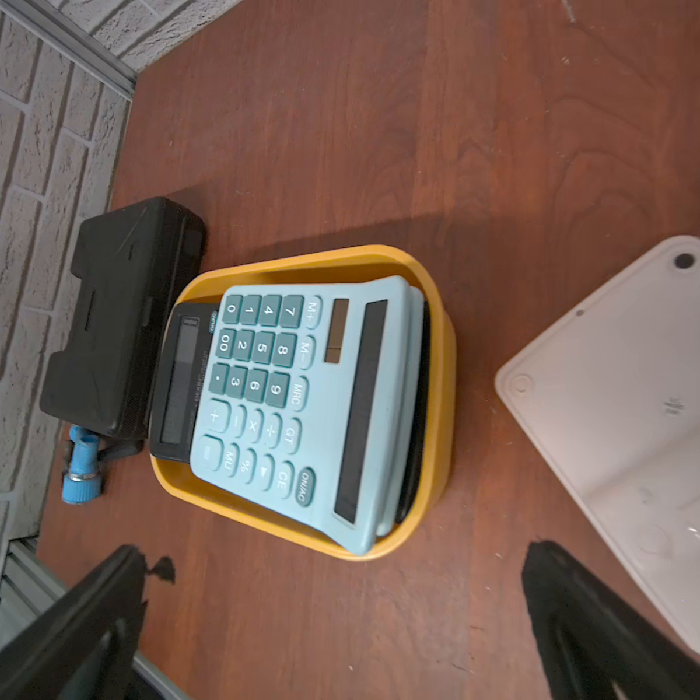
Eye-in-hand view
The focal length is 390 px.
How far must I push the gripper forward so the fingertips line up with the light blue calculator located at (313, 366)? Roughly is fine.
13 centimeters.
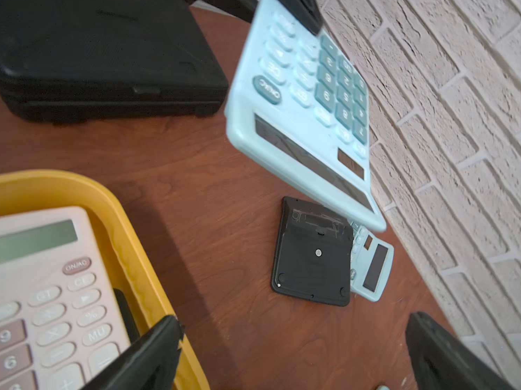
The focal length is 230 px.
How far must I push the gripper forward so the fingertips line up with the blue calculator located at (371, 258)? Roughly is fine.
26 centimeters.
